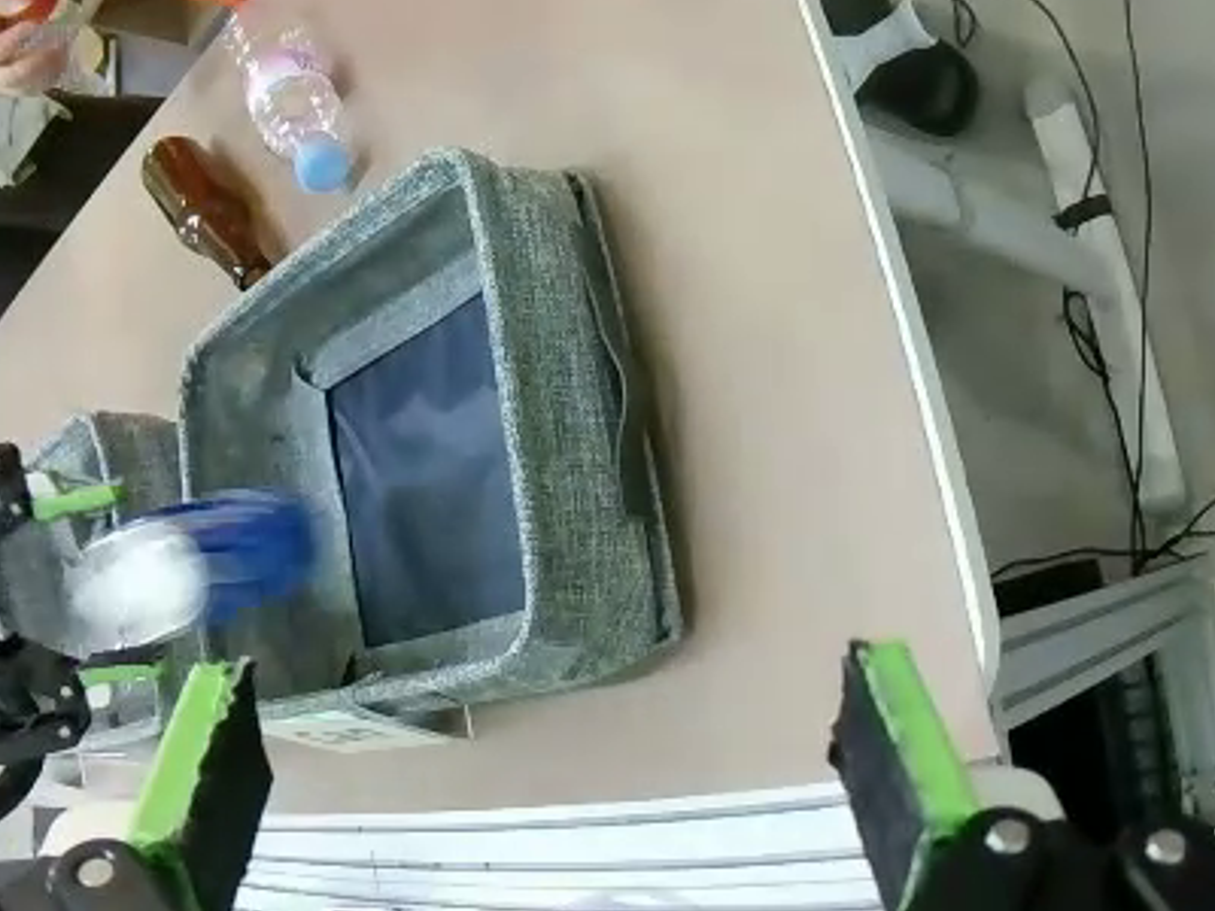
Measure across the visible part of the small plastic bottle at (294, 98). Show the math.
True span ≈ 5.6 cm
Edges: (249, 114), (333, 86)
Apparent span = √((333 - 249)² + (114 - 86)²) = 89 px
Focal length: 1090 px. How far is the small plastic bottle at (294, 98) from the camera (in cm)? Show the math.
Depth = focal length × true span / apparent span = 1090 × 5.6 / 89 = 68.6 cm
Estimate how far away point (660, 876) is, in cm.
61.4
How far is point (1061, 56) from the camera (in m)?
1.149
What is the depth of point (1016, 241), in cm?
100.8
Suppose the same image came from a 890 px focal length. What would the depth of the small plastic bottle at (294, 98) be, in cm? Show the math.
Depth = focal length × true span / apparent span = 890 × 5.6 / 89 = 56.0 cm
